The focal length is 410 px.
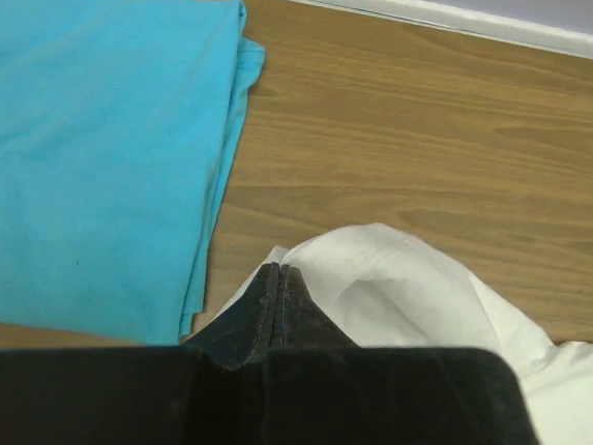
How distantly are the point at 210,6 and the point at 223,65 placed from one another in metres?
0.04

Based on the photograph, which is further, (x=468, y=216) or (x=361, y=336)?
(x=468, y=216)

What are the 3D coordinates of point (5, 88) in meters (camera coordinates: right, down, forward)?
(-0.167, -0.077, 0.232)

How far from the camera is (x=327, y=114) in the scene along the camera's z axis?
0.855 ft

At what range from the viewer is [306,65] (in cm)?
26.8

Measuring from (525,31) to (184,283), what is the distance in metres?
0.29

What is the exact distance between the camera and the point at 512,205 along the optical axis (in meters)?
0.26

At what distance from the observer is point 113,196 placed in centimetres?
21.9

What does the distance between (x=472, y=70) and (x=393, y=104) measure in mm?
64

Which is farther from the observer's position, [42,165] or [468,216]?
[468,216]

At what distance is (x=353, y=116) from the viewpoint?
0.859 feet

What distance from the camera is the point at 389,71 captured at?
272 millimetres

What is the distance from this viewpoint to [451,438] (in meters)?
0.03

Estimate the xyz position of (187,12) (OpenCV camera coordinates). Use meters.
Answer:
(-0.066, -0.128, 0.247)

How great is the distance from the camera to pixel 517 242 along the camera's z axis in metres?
0.25

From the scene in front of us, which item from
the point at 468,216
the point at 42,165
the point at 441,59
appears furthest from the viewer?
the point at 441,59

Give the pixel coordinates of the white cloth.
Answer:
(409, 286)

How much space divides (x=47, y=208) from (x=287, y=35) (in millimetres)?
182
